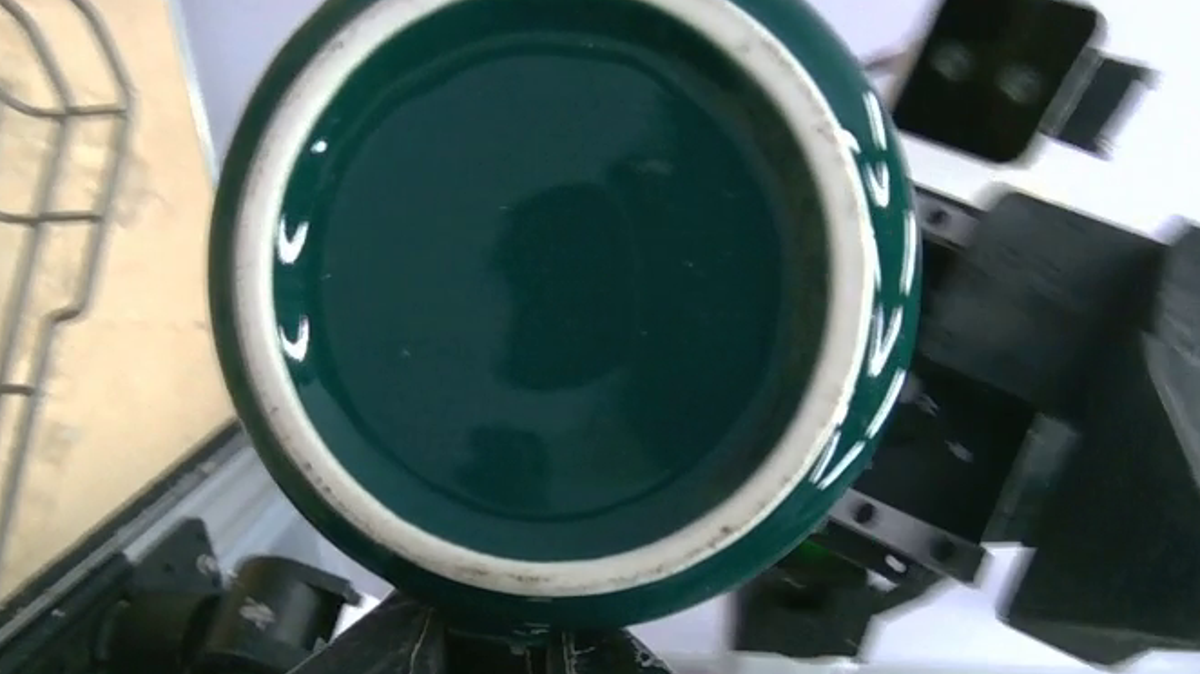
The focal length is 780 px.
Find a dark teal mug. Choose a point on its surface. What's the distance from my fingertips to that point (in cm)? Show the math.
Where the fingertips would meet: pixel (509, 551), depth ≈ 14.8 cm
Dark teal mug: pixel (562, 256), depth ≈ 10.4 cm
Ahead = object depth - fingertip depth = 10.4 - 14.8 = -4.4 cm
Right of the fingertips ≈ 0.9 cm
Down from the fingertips ≈ -4.6 cm
Distance = √(ahead² + right² + down²) = √((-4.4)² + 0.9² + (-4.6)²) = 6.4 cm
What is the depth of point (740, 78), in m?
0.094
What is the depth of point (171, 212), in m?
0.553
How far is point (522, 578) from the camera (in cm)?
9.6
